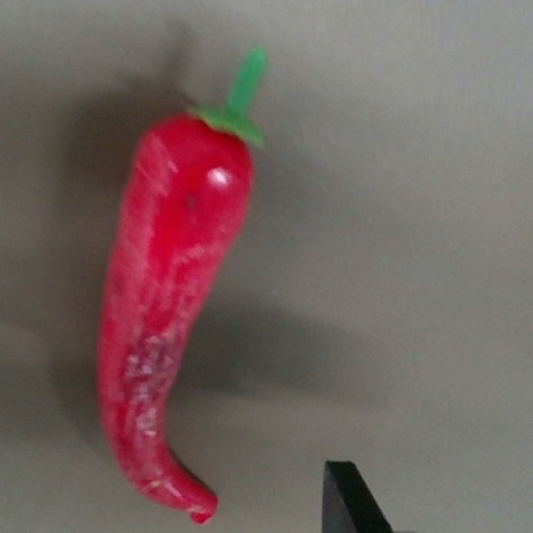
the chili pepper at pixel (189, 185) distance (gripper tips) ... 3.2 in
